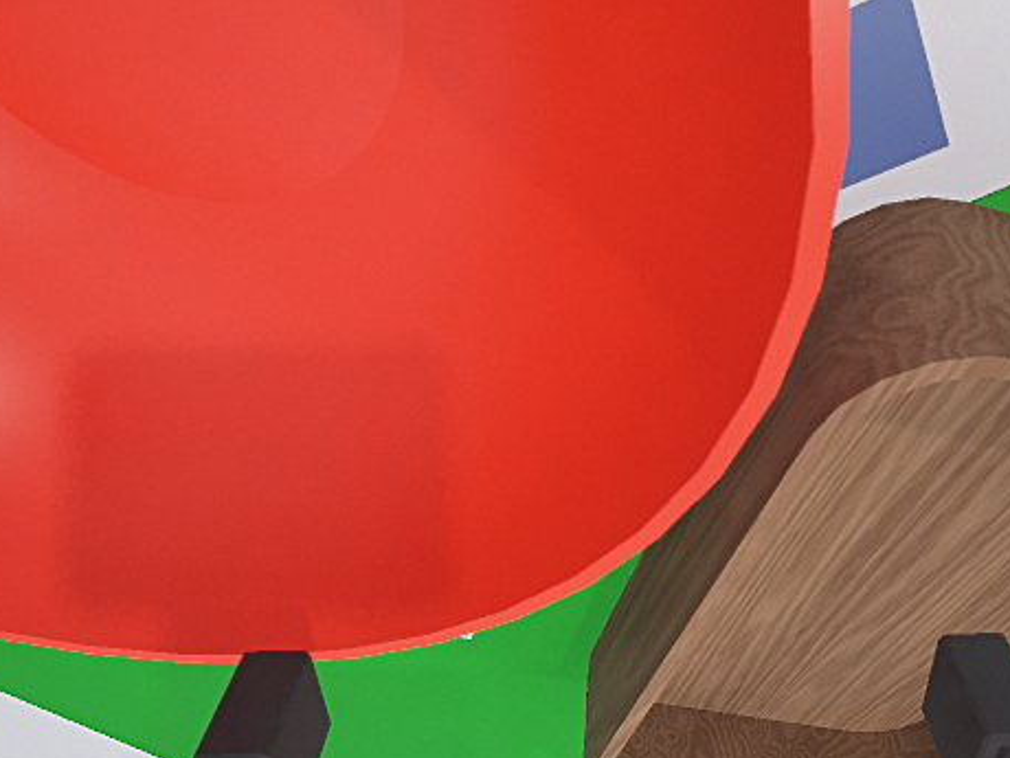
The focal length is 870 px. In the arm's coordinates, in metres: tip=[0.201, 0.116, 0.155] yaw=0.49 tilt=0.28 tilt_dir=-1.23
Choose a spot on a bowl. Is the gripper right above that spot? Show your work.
Bowl: pixel (356, 266)
Going straight down, the gripper lands at: (636, 304)
Error right in the picture ≈ -0.049 m
Error up in the picture ≈ 0.014 m
Picture right, in the arm's axes = (cos(yaw), sin(yaw)) = (cos(0.49), sin(0.49)) = (0.882, 0.471)
Picture up, in the arm's axes = (-sin(yaw), cos(yaw)) = (-0.471, 0.882)
Move = error right × picture right + error up × picture up = -0.049 × (0.882, 0.471) + 0.014 × (-0.471, 0.882) = (-0.050, -0.011) m
Goal = tip + move = (0.201, 0.116) + (-0.050, -0.011) = (0.151, 0.105) m
Length of the move = √((-0.050)² + (-0.011)²) = 0.051 m
Lined up (within 0.02 m)? 0.051 ≥ 0.02, so no
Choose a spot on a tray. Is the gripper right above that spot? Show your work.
Tray: pixel (973, 526)
Going straight down, the gripper lands at: (636, 304)
Error right in the picture ≈ 0.085 m
Error up in the picture ≈ -0.067 m
Picture right, in the arm's axes = (cos(yaw), sin(yaw)) = (cos(0.49), sin(0.49)) = (0.882, 0.471)
Picture up, in the arm's axes = (-sin(yaw), cos(yaw)) = (-0.471, 0.882)
Move = error right × picture right + error up × picture up = 0.085 × (0.882, 0.471) + (-0.067) × (-0.471, 0.882) = (0.107, -0.019) m
Goal = tip + move = (0.201, 0.116) + (0.107, -0.019) = (0.308, 0.097) m
Length of the move = √(0.107² + (-0.019)²) = 0.109 m
Lined up (within 0.02 m)? 0.109 ≥ 0.02, so no
